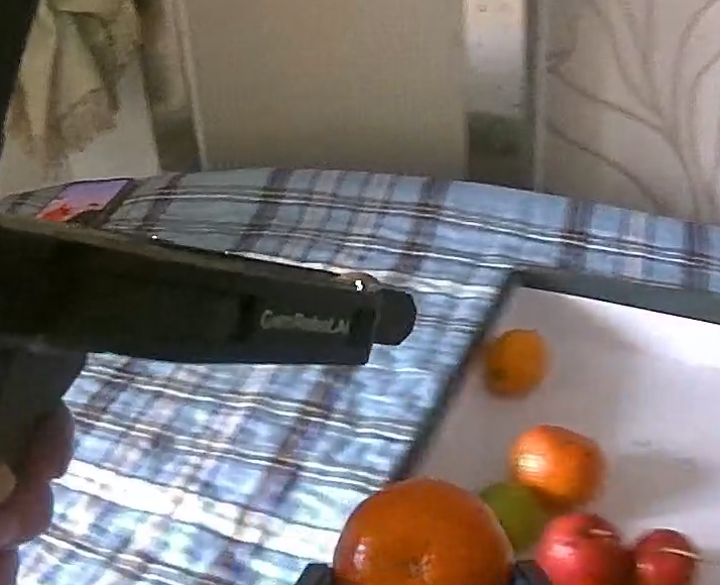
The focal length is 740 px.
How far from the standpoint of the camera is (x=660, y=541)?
0.24 metres

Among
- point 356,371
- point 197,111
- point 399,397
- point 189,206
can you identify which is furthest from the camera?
point 197,111

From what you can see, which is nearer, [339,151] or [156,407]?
[156,407]

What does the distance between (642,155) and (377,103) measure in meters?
0.24

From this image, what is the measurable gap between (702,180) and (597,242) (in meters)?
0.20

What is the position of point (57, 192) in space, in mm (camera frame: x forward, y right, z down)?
(685, -293, -104)

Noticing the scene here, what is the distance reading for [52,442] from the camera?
15.6 cm

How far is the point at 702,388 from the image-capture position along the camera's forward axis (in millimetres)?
364

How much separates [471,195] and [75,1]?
416mm

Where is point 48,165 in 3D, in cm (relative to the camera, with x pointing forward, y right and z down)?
(70.2, -31.2, -13.4)

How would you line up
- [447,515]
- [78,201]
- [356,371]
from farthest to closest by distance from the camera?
[78,201]
[356,371]
[447,515]

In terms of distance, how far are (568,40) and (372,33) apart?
0.17m

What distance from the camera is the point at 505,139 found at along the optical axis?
620 mm

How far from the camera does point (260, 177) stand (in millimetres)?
599

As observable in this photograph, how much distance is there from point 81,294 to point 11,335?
0.049ft

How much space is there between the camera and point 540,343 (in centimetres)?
36.8

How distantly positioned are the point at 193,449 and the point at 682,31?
50.7cm

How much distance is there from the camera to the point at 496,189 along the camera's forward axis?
54.6 centimetres

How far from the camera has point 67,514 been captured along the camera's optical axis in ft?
1.08

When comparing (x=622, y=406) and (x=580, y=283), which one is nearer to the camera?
(x=622, y=406)

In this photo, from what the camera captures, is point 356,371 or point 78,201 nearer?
point 356,371

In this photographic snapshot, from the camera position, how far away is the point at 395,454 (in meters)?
0.34

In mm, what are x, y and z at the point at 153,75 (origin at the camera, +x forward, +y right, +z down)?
(726, -211, -225)
